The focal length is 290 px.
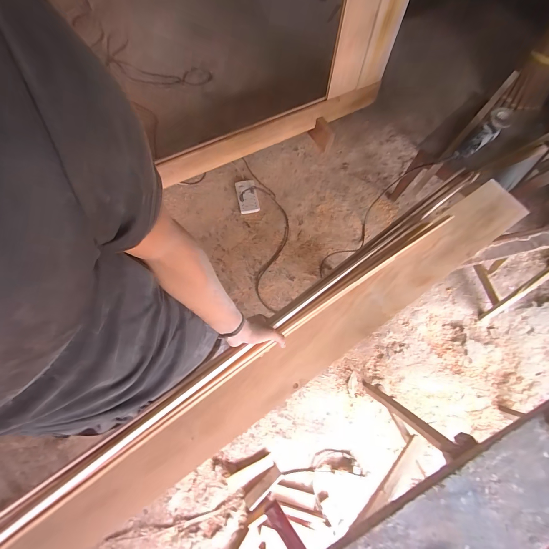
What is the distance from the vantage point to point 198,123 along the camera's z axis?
6.275 feet

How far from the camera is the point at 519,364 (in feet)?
4.545

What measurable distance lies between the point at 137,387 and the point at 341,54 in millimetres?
1849

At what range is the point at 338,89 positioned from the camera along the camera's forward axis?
169.0 cm

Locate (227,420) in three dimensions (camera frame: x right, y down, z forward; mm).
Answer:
(-107, 333, 653)

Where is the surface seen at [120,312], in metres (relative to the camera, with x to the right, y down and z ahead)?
(-0.185, 0.045, 0.342)

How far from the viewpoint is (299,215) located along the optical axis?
1655 millimetres

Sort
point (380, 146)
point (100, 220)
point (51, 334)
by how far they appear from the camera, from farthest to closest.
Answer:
point (380, 146), point (51, 334), point (100, 220)

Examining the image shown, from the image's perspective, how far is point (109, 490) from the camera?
0.616 metres

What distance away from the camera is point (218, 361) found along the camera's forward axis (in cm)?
57.8

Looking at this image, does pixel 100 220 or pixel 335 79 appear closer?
pixel 100 220

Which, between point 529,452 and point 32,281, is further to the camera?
point 529,452

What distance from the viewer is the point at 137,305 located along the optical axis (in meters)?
0.371

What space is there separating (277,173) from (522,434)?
61.12 inches

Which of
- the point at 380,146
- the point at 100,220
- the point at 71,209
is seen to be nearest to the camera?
the point at 71,209

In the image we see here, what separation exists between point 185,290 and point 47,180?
35.5 centimetres

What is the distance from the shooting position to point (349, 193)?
1.701 metres

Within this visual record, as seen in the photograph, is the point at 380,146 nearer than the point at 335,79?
No

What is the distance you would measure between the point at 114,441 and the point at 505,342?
5.570ft

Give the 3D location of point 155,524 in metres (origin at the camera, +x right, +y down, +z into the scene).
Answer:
(-0.473, 0.996, 1.139)

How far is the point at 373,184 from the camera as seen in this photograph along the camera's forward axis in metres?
1.700

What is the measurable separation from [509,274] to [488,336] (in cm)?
41.5

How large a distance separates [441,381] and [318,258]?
84.5 cm
